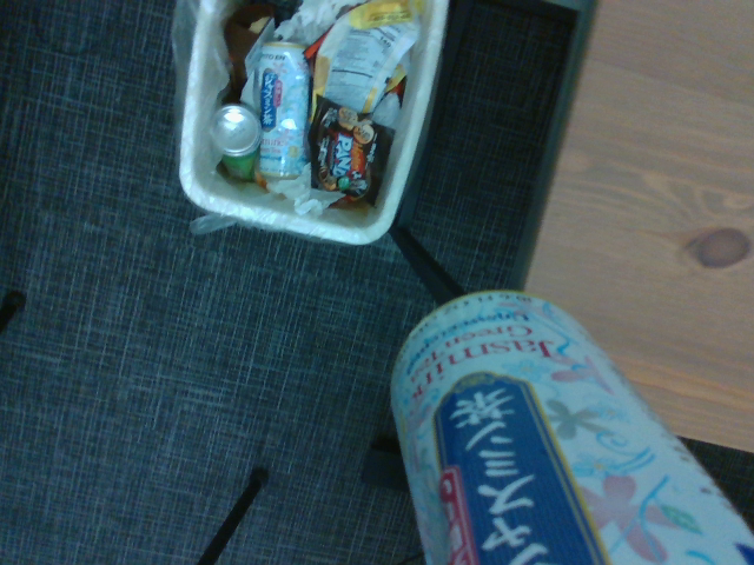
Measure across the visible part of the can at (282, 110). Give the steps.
Real size ≈ 4.8 cm
Edges: (260, 110), (308, 110)
Apparent size = 308 − 260 = 48 px
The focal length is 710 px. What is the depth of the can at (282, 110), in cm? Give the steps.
Distance from the camera = focal length × real size / apparent size = 710 × 4.8 / 48 = 71.0 cm
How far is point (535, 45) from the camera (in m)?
0.96
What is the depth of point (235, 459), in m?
1.04
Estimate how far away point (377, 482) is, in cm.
106.4
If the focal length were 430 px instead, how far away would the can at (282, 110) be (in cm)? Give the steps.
Distance from the camera = focal length × real size / apparent size = 430 × 4.8 / 48 = 43.0 cm
